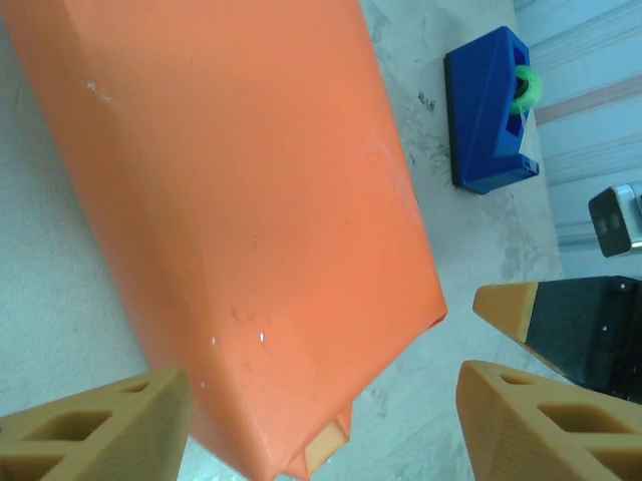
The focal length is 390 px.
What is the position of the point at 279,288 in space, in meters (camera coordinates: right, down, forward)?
(-0.014, 0.019, 0.150)

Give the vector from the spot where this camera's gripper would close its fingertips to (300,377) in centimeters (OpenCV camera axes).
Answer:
(-0.7, 2.0, 5.8)

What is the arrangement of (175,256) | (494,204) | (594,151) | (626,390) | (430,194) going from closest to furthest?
1. (175,256)
2. (626,390)
3. (430,194)
4. (494,204)
5. (594,151)

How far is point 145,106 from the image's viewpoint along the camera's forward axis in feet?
0.41

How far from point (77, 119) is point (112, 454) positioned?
0.12 metres

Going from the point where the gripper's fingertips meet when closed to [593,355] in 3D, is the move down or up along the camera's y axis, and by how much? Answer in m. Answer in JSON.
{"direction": "down", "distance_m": 0.030}

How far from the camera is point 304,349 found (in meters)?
0.15

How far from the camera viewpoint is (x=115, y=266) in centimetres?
15.7

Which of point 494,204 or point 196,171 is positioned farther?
point 494,204

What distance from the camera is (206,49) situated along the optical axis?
141 mm

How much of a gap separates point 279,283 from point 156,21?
10.1 centimetres

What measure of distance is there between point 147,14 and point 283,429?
0.15 meters

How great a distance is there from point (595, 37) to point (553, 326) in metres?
0.61

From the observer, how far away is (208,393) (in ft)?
0.45

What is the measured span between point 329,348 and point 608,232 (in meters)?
0.20

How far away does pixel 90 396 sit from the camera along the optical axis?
2.99 inches

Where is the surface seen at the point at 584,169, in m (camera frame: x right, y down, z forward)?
(0.436, -0.111, 0.631)

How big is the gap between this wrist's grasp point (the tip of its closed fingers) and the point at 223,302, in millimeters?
55

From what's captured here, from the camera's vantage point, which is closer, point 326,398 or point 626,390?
point 326,398

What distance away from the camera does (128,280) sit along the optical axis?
5.99 inches

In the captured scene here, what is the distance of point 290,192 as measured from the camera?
0.16 metres

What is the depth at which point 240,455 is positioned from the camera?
0.14 meters

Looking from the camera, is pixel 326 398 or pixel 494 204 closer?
pixel 326 398

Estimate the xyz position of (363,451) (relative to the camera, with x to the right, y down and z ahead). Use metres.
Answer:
(0.033, 0.150, 0.273)

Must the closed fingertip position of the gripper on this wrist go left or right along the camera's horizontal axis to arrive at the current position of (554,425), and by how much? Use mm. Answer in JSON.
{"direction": "right", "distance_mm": 38}

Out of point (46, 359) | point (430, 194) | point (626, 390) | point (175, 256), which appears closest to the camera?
point (175, 256)
